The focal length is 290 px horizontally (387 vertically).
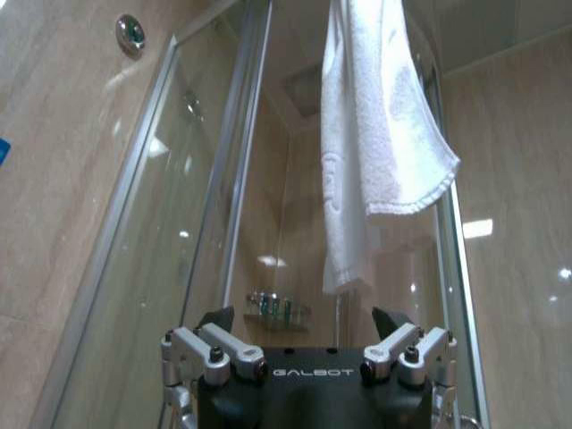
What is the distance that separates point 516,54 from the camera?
1317 millimetres

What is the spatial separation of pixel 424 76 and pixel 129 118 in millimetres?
974

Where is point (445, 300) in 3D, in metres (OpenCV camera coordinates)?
(0.386, 0.154, 0.718)

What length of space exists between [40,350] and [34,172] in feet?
1.021

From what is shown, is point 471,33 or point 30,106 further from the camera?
point 471,33

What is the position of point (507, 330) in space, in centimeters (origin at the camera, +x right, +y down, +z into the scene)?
(74.0, 28.7, 98.2)

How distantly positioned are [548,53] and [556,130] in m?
0.307

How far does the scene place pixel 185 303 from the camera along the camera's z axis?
55.5cm

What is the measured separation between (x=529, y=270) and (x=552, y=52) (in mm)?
761

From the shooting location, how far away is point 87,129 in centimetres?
79.4

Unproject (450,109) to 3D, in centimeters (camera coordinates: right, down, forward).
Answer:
(76.0, -38.4, 136.6)

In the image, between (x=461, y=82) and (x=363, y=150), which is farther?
(x=461, y=82)

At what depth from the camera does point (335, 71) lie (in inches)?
26.87

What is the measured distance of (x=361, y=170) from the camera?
457 millimetres

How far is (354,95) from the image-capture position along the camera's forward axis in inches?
21.32

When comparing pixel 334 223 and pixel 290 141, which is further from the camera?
pixel 290 141

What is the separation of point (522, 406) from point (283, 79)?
3.905ft

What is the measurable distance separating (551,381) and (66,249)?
140.9 centimetres

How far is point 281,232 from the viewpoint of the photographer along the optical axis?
1577 mm

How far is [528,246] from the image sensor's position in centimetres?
103.4

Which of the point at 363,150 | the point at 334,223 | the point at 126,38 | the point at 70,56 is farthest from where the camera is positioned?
the point at 126,38

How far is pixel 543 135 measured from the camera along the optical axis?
3.749 ft

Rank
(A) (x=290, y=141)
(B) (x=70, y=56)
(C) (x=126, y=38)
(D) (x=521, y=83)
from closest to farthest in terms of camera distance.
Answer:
(B) (x=70, y=56) < (C) (x=126, y=38) < (D) (x=521, y=83) < (A) (x=290, y=141)
